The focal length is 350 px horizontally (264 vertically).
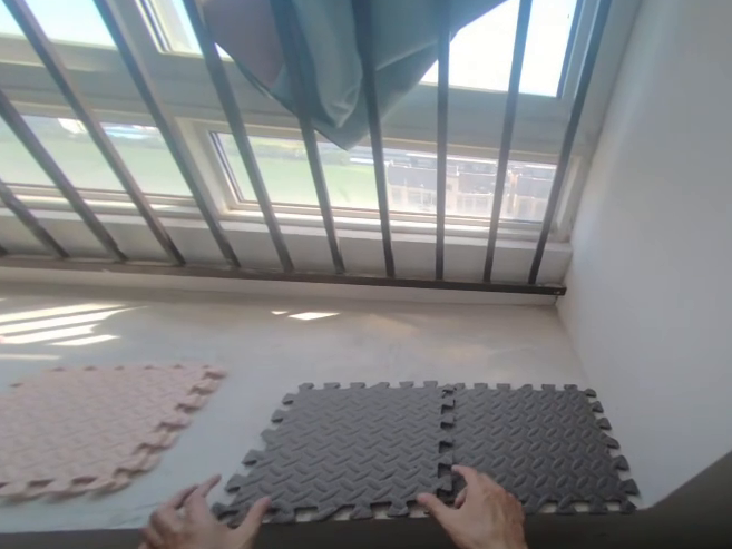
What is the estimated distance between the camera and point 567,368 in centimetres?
64.8

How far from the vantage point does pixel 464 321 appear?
87.8 cm

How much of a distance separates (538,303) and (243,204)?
0.846 m

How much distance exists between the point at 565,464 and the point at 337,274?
77.5cm

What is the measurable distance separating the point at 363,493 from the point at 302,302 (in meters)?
0.722

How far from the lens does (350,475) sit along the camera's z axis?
488 mm

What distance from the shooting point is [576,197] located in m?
0.794

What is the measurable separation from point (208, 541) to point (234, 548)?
0.029 meters

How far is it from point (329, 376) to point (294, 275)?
1.295 ft

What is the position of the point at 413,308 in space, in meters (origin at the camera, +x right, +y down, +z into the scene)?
(0.124, 0.120, 0.979)

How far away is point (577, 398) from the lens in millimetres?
548

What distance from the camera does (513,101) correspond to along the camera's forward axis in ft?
2.111

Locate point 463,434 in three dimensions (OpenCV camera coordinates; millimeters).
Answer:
(146, 350, 517)

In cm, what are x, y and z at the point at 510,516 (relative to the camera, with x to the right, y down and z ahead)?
(14.7, 36.4, 31.2)

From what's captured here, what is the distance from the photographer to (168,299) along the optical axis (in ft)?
3.994

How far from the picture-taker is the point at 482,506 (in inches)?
12.93

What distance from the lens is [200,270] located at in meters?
1.086

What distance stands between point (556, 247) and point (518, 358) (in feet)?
1.340
